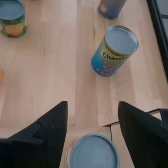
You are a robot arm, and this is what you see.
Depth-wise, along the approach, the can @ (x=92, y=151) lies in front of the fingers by 0.054 meters.
